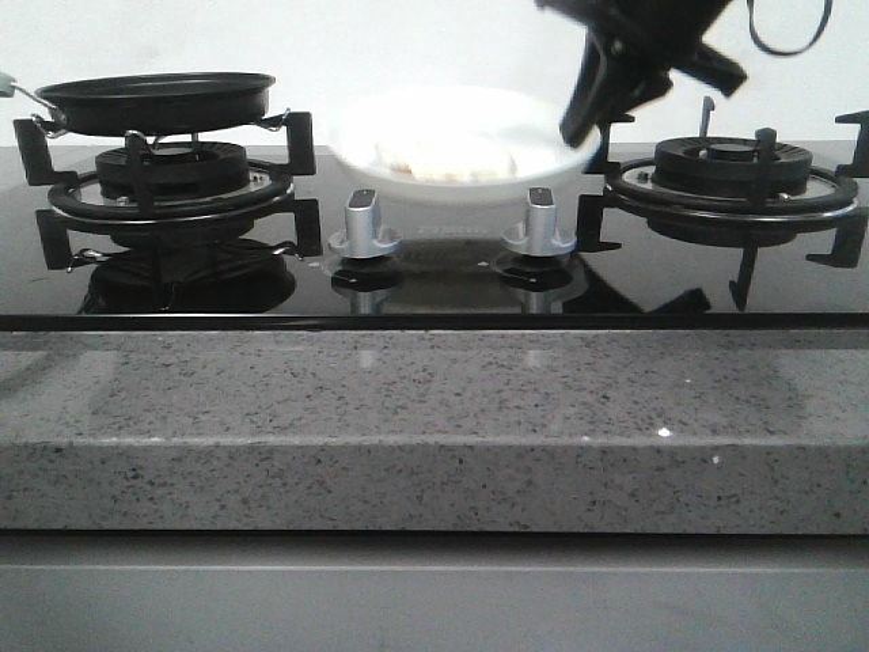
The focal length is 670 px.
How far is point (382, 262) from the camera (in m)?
0.36
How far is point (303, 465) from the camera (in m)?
0.24
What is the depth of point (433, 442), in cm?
23.2
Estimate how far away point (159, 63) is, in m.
0.76
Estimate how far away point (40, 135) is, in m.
0.50
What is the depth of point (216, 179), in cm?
49.2
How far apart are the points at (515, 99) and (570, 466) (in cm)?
36.2
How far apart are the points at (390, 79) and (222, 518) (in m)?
0.62
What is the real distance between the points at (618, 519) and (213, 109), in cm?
36.9
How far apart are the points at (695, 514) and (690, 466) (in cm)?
2.1
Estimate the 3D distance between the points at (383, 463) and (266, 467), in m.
0.04
